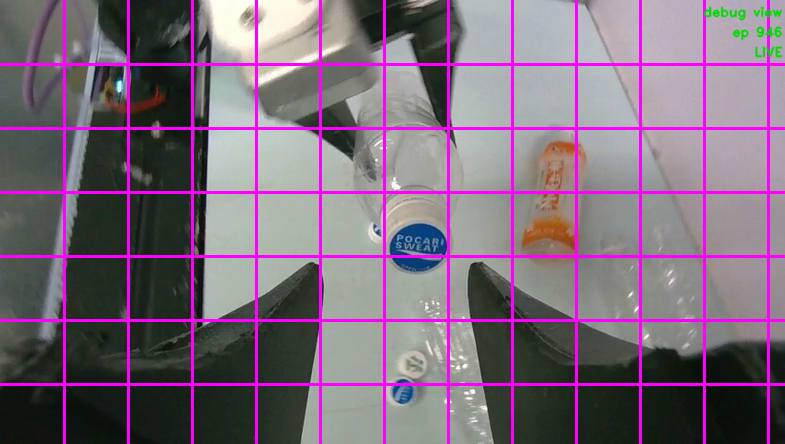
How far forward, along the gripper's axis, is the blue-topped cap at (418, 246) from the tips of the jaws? 1.5 cm
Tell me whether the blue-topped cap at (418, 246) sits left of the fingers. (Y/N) N
